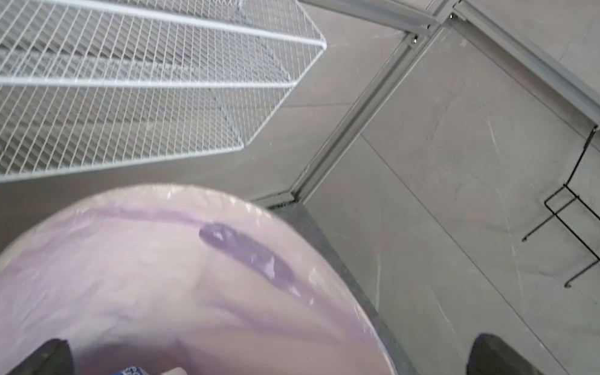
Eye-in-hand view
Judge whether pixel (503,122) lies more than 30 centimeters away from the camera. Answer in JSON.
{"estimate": true}

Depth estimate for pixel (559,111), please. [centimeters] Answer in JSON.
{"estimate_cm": 61.3}

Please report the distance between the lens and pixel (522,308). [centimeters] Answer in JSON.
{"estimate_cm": 70.3}

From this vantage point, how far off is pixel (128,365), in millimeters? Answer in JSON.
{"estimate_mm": 386}

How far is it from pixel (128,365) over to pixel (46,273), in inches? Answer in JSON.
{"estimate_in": 6.8}

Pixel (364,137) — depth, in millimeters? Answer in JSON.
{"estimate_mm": 819}

